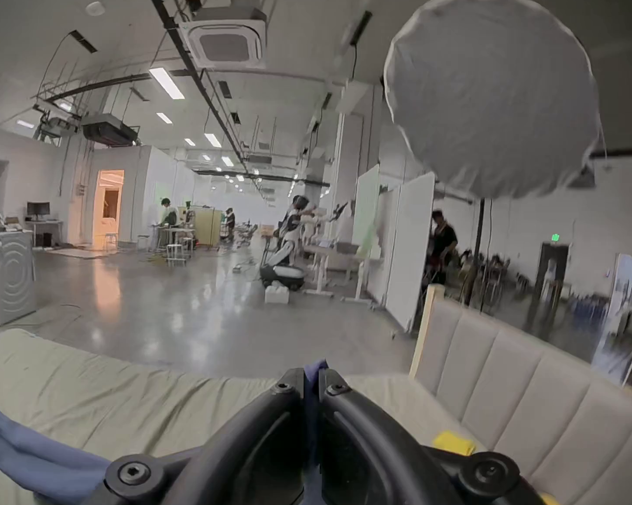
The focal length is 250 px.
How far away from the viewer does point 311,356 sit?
1897mm

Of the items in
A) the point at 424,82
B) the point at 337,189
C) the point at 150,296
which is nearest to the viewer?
the point at 424,82

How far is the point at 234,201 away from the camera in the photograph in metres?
6.595

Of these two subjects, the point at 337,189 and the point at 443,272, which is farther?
the point at 337,189

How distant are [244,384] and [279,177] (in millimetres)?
6521

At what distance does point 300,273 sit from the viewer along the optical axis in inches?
149.77

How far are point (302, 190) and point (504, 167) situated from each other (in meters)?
6.364

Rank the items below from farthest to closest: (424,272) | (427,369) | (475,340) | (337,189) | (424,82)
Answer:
(337,189)
(424,272)
(427,369)
(424,82)
(475,340)

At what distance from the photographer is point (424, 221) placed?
2.409 m

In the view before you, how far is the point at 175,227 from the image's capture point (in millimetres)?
5332

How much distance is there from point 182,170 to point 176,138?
1.030 meters

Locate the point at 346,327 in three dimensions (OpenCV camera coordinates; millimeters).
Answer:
(332, 819, 2615)

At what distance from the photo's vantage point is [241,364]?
1657mm

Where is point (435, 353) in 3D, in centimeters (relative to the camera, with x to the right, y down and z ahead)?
(43.2, 35.7, 77.3)

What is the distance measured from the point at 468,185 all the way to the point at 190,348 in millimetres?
2146

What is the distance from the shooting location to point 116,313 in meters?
2.045

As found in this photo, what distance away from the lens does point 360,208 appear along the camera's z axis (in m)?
4.227

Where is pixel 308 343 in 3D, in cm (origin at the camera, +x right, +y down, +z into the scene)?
(-6.5, 81.8, 212.3)

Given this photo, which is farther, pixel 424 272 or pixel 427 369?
pixel 424 272

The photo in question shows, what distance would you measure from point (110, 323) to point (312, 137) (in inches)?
260.75

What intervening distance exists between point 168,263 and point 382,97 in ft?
21.282

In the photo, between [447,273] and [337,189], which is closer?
[447,273]

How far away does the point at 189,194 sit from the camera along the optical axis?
20.678 ft
